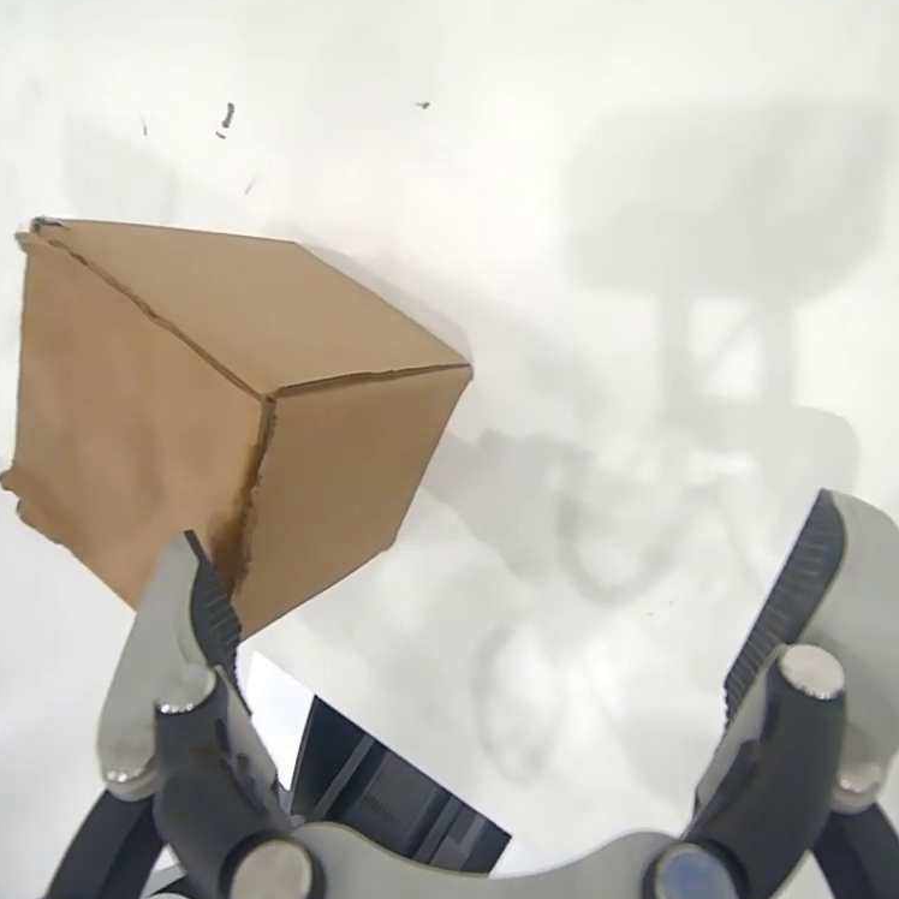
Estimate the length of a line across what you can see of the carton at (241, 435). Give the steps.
Actual size: about 11.1 cm
Edge pixels: (18, 411), (431, 457)
Apparent size = sqrt((431 - 18)^2 + (457 - 411)^2) = 416 px
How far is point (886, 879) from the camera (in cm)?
7.0
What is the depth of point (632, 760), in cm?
18.8
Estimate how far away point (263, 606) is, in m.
0.138
